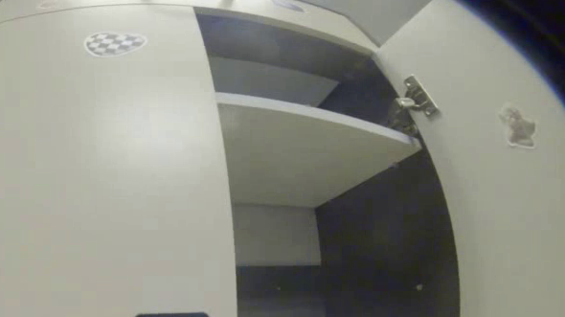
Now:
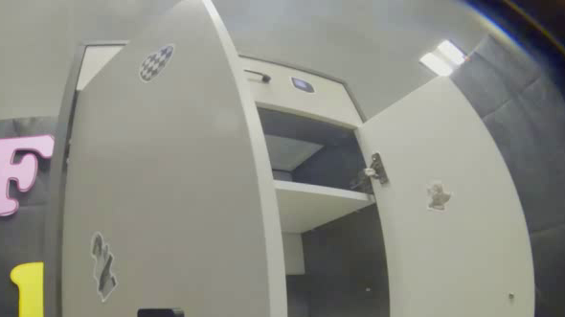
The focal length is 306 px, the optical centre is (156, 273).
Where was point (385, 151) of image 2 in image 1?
[420, 74]
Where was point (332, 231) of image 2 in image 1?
[355, 201]
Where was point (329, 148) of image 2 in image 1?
[346, 84]
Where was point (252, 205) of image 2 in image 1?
moved
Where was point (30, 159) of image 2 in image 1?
out of view
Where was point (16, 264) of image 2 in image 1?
out of view
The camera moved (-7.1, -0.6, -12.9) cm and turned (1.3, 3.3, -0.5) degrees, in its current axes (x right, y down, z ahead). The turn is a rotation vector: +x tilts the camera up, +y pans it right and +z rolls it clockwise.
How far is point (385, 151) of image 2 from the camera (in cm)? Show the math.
Same point in image 1: (420, 74)
Lens distortion: too large to triangulate
Depth ≈ 25.3 cm
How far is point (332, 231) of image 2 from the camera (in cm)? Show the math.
Same point in image 1: (355, 201)
Lens distortion: too large to triangulate
Depth ≈ 38.5 cm
